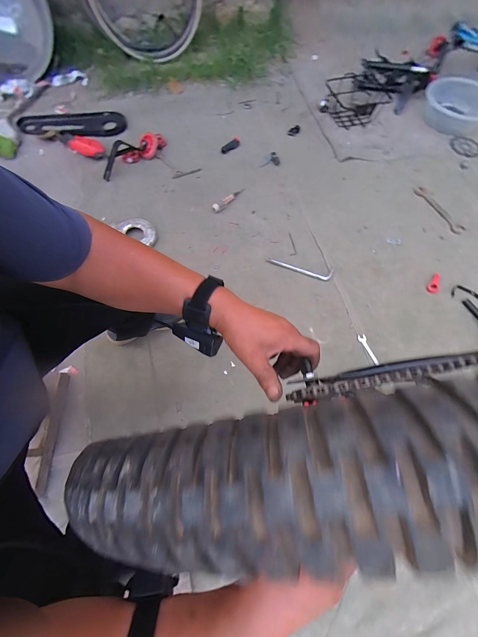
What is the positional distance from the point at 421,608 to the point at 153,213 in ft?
4.72

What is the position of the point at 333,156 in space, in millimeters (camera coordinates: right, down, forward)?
(429, -735, 1152)

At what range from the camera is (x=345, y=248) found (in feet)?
3.25

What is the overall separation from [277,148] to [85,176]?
876mm

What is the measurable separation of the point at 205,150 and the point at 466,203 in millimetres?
1138

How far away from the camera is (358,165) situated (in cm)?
114.0

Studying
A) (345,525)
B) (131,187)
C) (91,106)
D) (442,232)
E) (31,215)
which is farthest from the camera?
(91,106)

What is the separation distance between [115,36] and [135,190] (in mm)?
1156

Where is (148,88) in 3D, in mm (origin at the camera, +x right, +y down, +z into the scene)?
(-480, -1229, 1353)

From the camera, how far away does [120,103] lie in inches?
53.10

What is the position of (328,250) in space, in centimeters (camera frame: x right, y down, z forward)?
(35.2, -26.9, 100.0)

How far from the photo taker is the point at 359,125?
122.2 cm

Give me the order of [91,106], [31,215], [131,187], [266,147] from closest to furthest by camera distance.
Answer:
[31,215], [131,187], [266,147], [91,106]

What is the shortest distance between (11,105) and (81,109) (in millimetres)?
418

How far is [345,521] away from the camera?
0.07 meters

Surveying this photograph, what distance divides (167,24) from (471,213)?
80.60 inches

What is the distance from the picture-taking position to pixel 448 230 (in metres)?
0.99

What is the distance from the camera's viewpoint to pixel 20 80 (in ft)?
4.48

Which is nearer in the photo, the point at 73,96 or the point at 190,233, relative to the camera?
the point at 190,233

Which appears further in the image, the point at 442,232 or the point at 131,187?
the point at 131,187

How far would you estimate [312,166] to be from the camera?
1.14 metres

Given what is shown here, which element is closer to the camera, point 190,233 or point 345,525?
point 345,525

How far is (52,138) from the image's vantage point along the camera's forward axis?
1.19 meters
